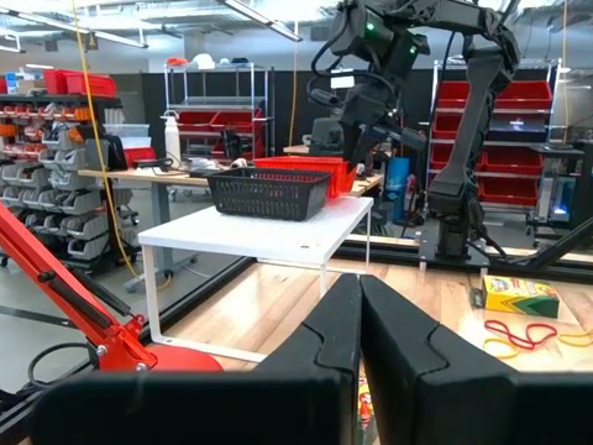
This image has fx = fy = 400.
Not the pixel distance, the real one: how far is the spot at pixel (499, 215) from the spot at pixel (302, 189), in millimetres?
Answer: 3747 mm
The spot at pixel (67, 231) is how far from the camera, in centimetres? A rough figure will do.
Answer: 270 cm
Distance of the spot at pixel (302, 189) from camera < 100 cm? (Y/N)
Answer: Y
